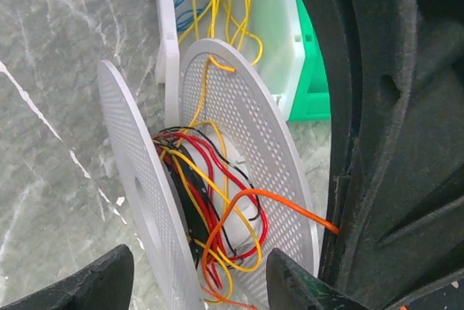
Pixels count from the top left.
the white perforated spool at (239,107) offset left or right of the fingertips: right by 19 mm
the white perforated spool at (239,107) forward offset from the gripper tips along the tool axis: 99 mm
